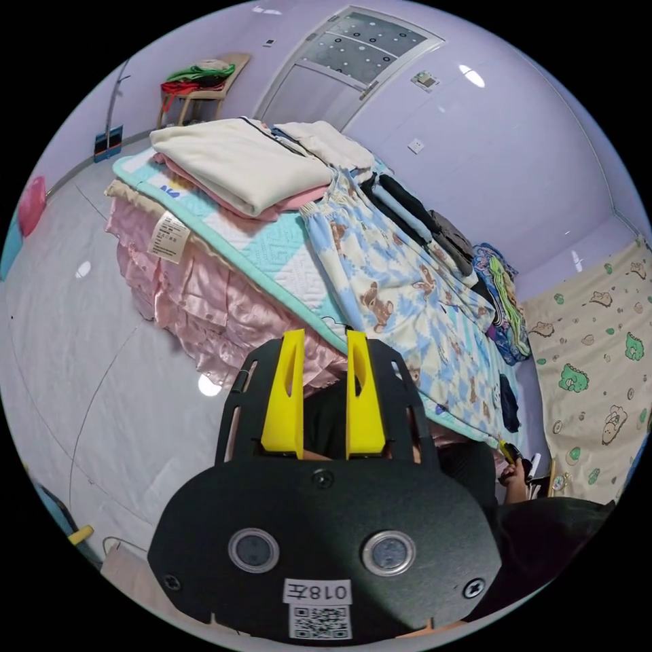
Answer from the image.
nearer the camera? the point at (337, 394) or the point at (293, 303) Should be the point at (293, 303).
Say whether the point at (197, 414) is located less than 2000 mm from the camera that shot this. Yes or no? Yes
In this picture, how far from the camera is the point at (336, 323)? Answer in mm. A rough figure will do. It's 406 mm away.
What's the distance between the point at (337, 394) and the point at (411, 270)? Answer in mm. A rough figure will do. It comes to 512 mm.
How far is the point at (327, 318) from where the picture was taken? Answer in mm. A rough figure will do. Looks like 396 mm.
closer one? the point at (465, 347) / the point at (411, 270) Going with the point at (411, 270).
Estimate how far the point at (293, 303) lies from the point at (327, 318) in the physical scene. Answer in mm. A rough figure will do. About 79 mm, straight-line.
